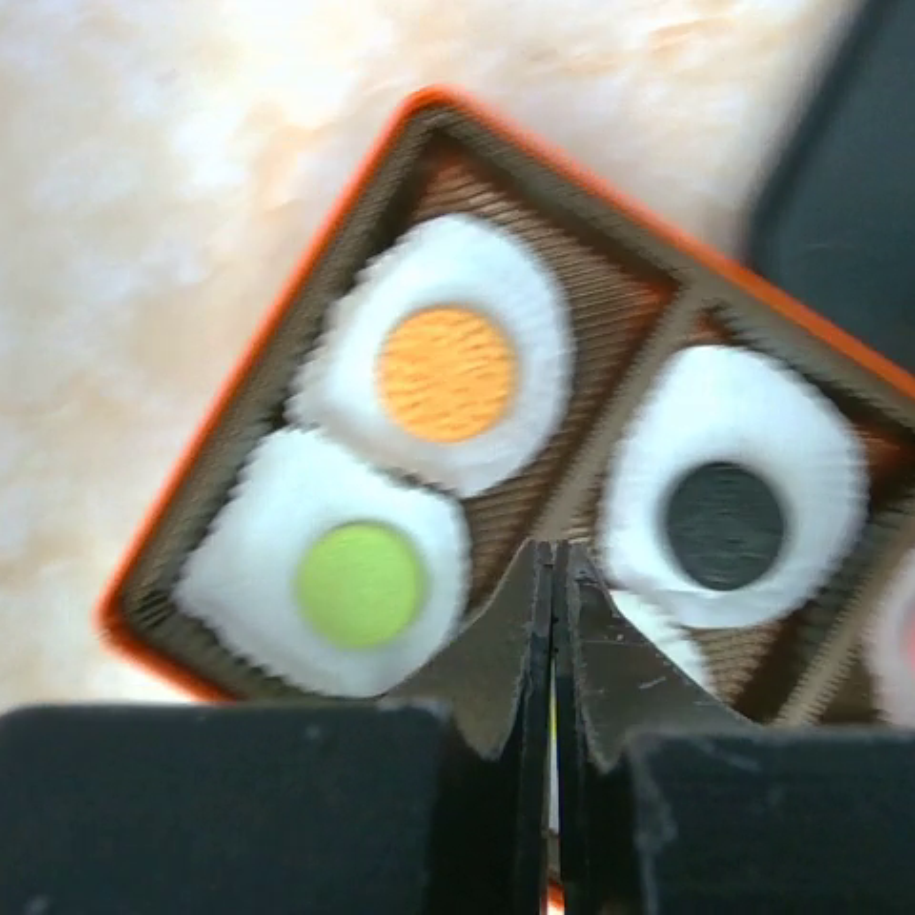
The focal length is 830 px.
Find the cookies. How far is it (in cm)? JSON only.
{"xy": [445, 374], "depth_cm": 29.6}
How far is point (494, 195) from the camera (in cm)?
29.9
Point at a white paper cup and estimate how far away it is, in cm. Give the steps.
Position in the image: (307, 536)
Endpoints: (279, 675), (383, 474)
Size in the image = sqrt((383 - 279)^2 + (675 - 474)^2) = 226 px
Physical size ≈ 8.3 cm
Depth = focal length * physical size / size in the image = 830 * 8.3 / 226 = 30.5 cm
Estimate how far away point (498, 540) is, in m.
0.300
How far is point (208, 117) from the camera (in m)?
0.297
